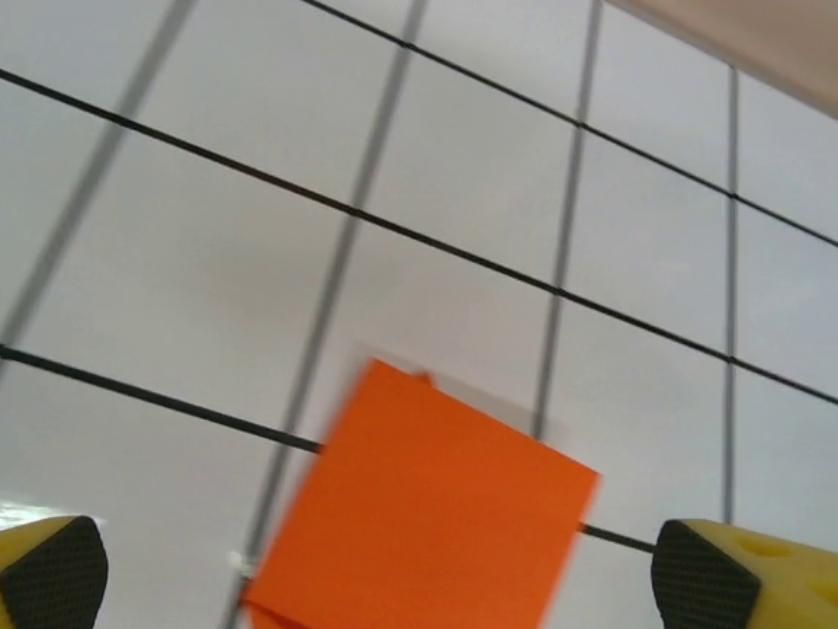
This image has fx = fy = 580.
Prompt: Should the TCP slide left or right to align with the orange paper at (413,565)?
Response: right

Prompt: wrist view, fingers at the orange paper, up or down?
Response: down

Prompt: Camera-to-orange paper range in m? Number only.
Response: 0.20

